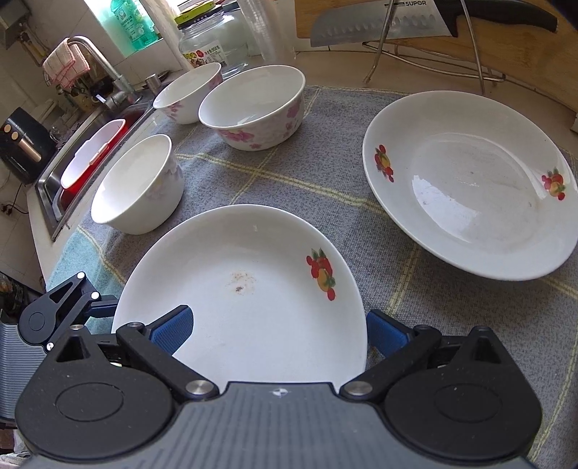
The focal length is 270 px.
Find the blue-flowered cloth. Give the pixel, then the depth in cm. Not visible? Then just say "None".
None
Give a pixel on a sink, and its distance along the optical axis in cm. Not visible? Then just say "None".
[83, 159], 50.1 centimeters
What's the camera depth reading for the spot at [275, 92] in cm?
24.5 centimeters
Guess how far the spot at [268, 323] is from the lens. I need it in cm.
16.3 centimeters
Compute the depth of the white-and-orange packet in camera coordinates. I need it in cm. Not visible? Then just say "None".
None
